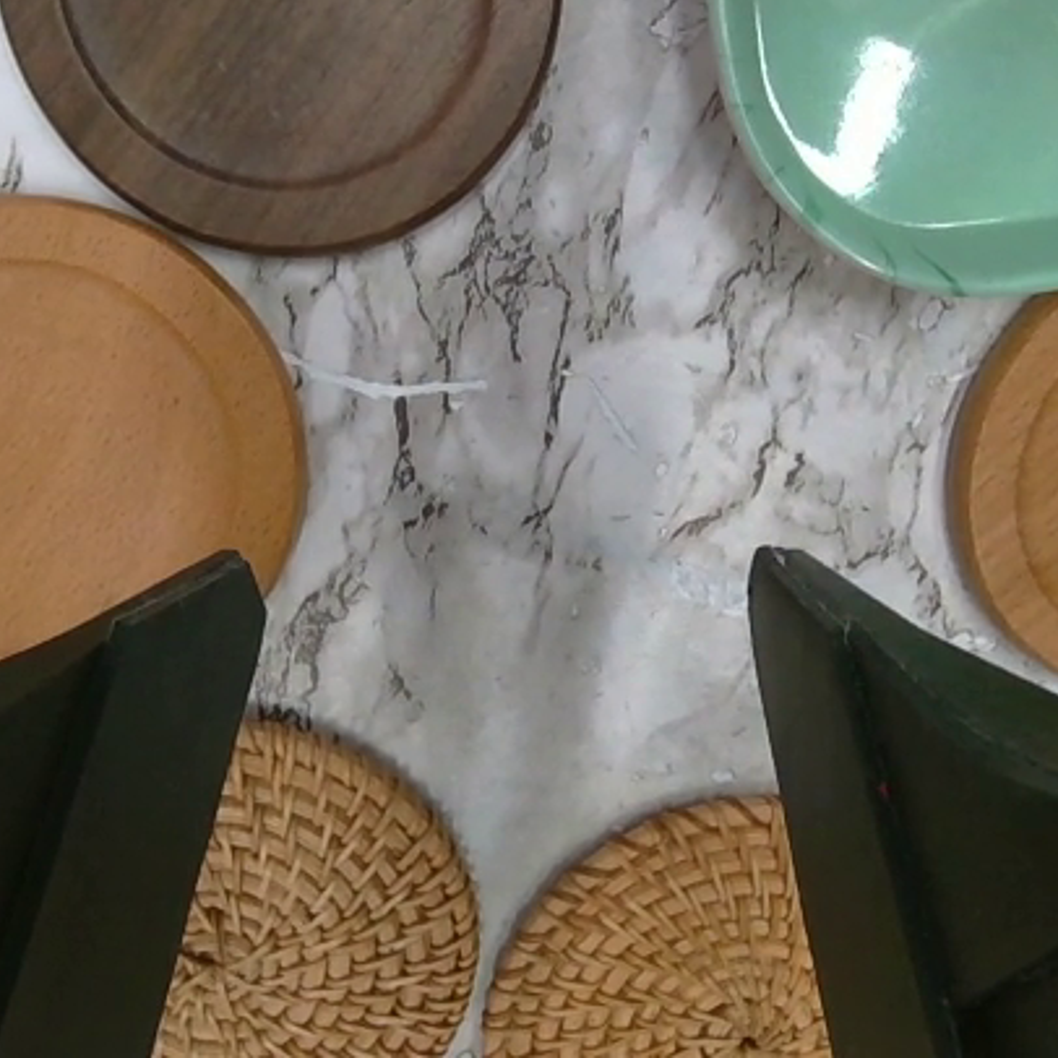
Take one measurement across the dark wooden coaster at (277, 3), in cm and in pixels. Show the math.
True size ≈ 8.8 cm
Edges: (6, 31), (556, 31)
Apparent size = 556 - 6 = 550 px
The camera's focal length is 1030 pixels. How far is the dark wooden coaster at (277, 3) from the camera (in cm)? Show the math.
Depth = focal length × true size / apparent size = 1030 × 8.8 / 550 = 16.5 cm
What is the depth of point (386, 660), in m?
0.193
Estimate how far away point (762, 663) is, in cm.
14.4
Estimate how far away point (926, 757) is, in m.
0.083
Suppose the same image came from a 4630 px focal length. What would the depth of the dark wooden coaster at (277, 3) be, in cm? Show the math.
Depth = focal length × true size / apparent size = 4630 × 8.8 / 550 = 74.1 cm
